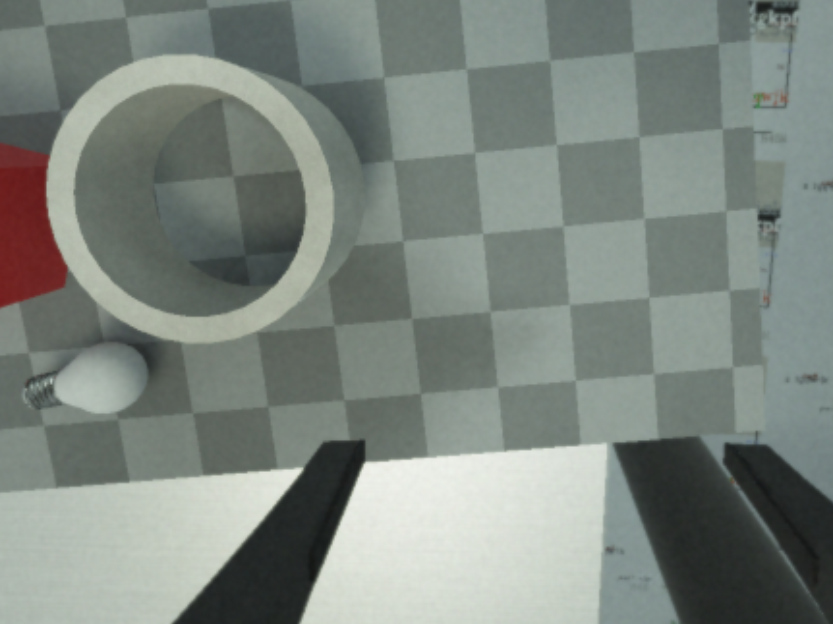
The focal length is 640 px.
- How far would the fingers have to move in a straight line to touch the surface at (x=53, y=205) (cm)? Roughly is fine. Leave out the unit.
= 18
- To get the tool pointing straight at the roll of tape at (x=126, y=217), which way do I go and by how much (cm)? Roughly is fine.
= left 15, up 3
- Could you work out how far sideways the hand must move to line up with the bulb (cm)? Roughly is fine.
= left 16
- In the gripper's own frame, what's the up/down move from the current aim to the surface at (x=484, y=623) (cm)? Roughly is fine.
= down 15
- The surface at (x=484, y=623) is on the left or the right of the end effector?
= left
